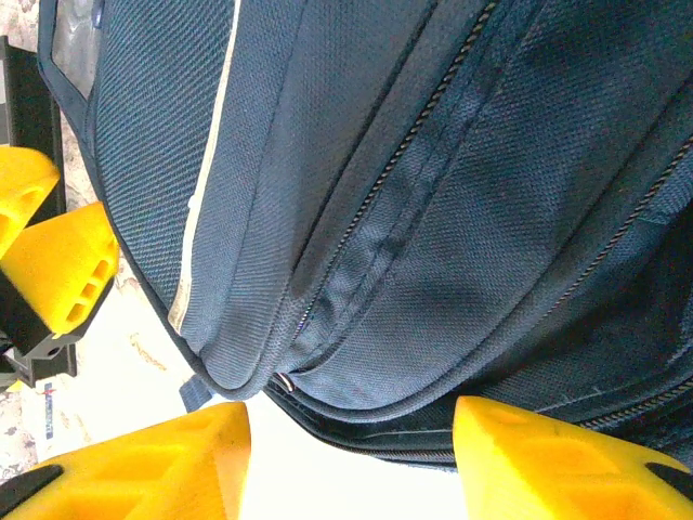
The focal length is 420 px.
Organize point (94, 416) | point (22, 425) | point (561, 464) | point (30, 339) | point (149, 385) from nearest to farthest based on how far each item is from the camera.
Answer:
point (561, 464)
point (30, 339)
point (149, 385)
point (94, 416)
point (22, 425)

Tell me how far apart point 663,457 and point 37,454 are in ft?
2.433

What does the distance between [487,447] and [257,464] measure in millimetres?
275

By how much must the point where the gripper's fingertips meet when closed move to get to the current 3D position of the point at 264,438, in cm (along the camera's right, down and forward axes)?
(-6.0, 9.0, 20.5)

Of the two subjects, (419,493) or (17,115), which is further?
(17,115)

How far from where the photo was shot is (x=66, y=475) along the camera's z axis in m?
0.063

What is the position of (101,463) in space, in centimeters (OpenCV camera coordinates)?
(-3.9, 3.2, 6.6)

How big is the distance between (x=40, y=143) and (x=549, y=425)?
0.525m

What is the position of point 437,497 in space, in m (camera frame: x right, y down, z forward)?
(0.047, 0.124, 0.220)

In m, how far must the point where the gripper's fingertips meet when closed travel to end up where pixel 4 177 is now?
0.147

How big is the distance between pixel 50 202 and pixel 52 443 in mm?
328

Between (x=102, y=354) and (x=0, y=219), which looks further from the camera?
(x=102, y=354)

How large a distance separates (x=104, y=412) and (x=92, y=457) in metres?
0.461

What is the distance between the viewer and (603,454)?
0.066 metres

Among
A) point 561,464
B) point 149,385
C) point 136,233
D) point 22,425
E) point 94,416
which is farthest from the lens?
point 22,425

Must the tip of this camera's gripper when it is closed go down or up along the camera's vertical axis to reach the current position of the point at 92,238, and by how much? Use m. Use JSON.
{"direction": "up", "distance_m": 0.046}

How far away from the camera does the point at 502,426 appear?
2.98 inches

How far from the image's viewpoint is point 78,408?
491 mm

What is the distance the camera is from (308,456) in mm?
274

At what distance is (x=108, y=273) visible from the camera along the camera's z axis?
0.214 m

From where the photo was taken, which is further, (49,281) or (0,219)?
(49,281)

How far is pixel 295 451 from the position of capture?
281mm

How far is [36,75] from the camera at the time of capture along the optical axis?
42.3 centimetres

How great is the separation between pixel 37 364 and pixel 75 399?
6.5 cm

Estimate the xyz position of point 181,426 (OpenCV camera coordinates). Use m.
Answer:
(-0.031, 0.031, 0.078)

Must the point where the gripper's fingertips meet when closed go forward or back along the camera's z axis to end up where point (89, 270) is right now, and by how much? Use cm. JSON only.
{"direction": "forward", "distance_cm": 11.0}

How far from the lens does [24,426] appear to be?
0.589 meters
